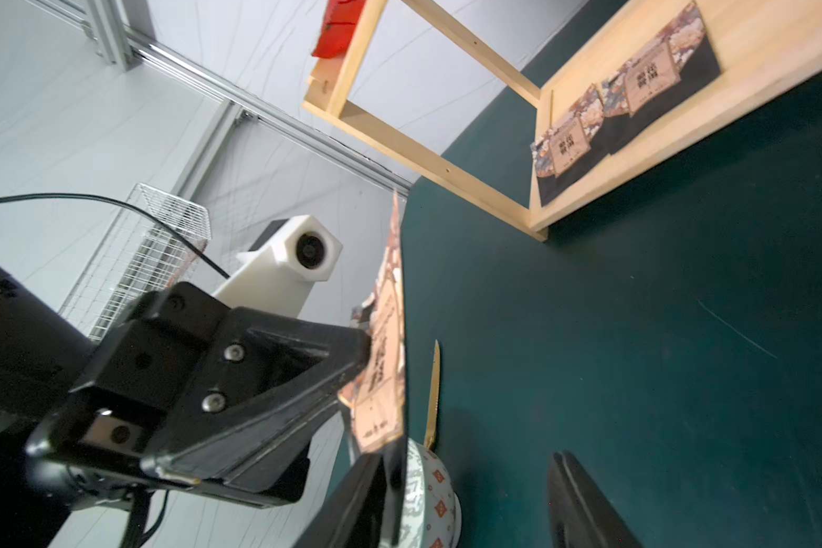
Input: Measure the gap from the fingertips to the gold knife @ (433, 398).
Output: 31.6 cm
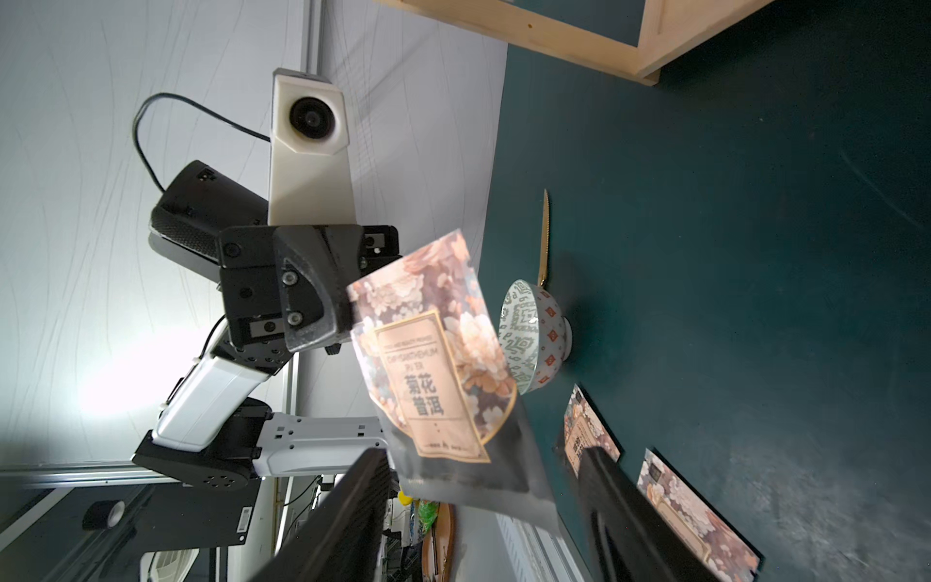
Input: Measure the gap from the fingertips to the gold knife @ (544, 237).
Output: 35.2 cm
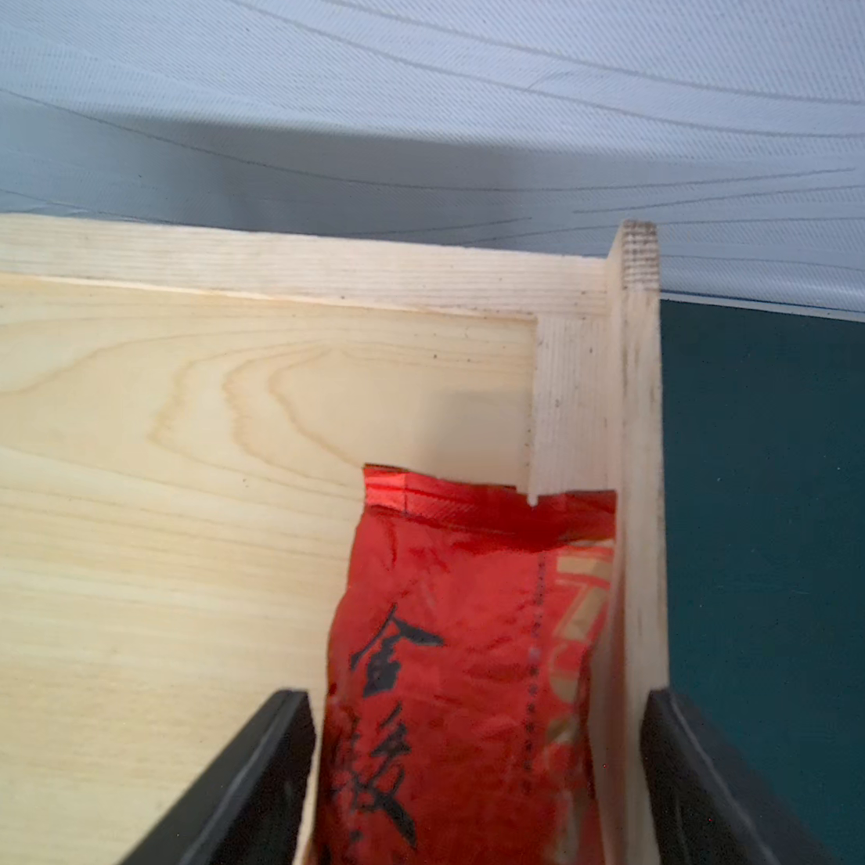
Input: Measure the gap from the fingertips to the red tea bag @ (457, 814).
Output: 1.4 cm
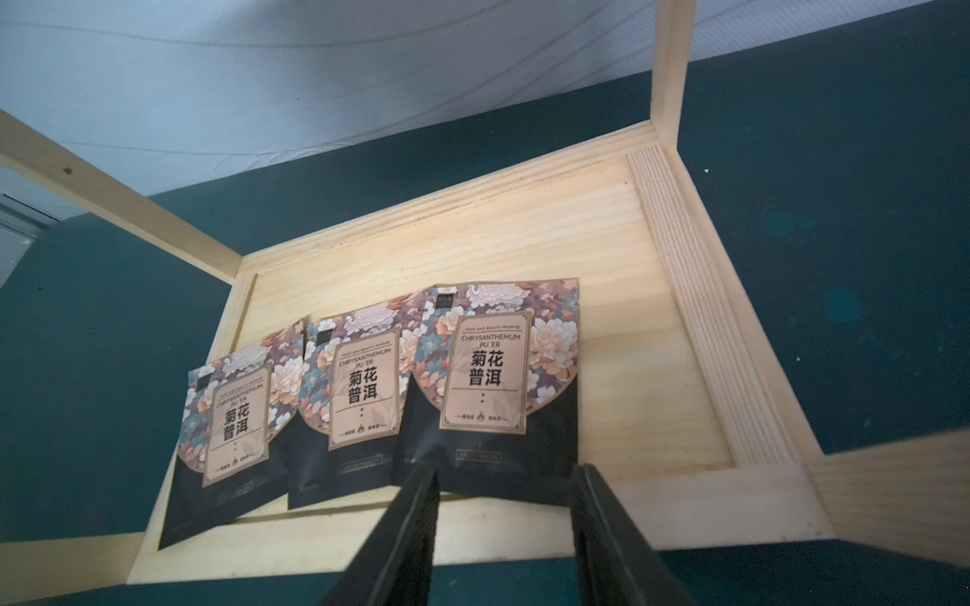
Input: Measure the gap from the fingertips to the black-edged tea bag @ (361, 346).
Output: 12.0 cm
